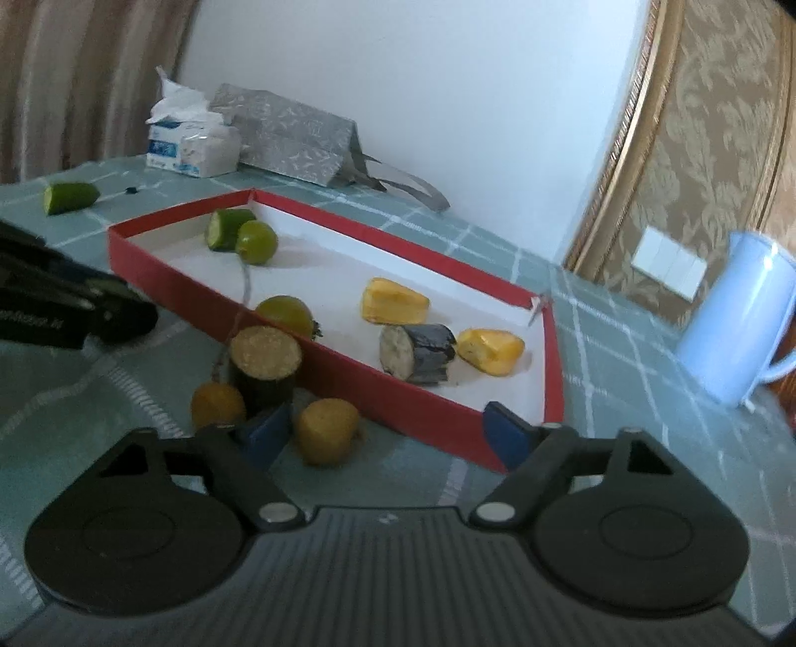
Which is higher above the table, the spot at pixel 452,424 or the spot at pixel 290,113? The spot at pixel 290,113 is higher.
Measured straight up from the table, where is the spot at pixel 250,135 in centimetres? It's 5.9 centimetres up.
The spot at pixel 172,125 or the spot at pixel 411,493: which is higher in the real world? It's the spot at pixel 172,125.
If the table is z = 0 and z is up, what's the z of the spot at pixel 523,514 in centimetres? Its height is 9.0 centimetres.
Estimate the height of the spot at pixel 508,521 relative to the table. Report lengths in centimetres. It's 8.9 centimetres up.
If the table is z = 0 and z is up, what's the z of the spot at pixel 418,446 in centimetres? Its height is 0.0 centimetres.
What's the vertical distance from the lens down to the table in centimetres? The camera is at 13.9 centimetres.
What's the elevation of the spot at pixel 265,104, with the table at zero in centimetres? It's 11.6 centimetres up.
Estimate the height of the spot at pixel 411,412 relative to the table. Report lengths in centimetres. Its height is 2.0 centimetres.
